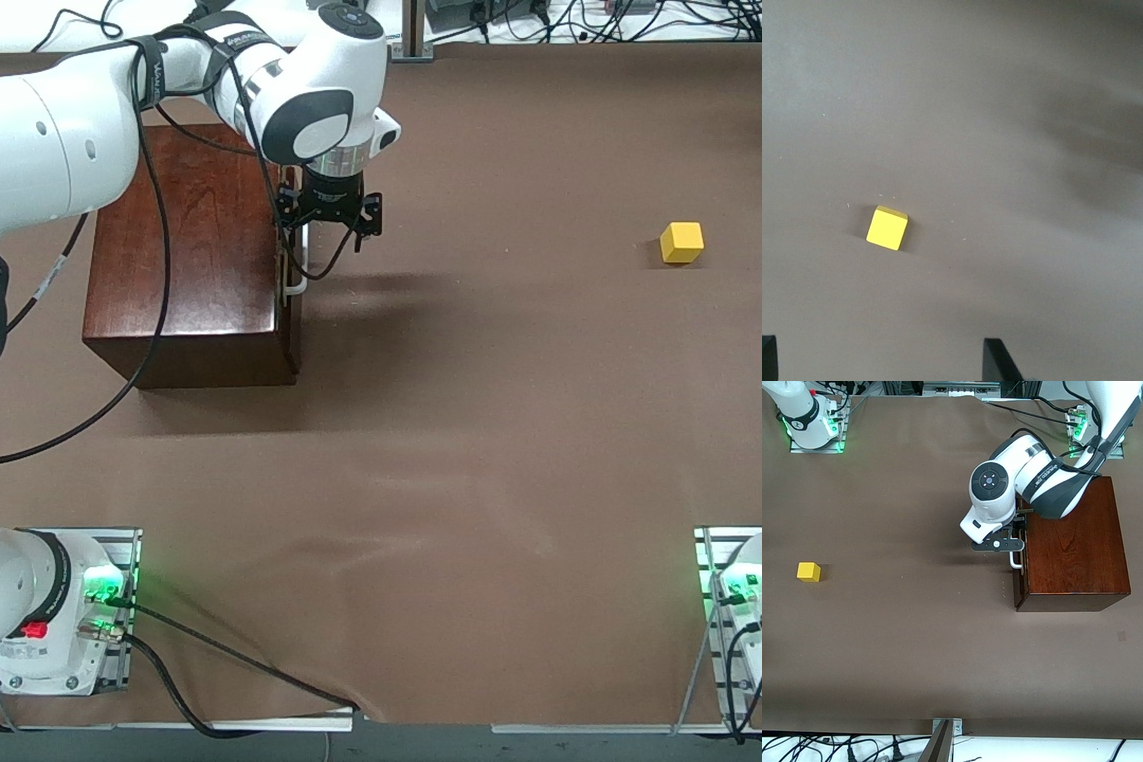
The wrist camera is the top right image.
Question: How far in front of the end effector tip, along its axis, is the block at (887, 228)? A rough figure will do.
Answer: Roughly 35cm.

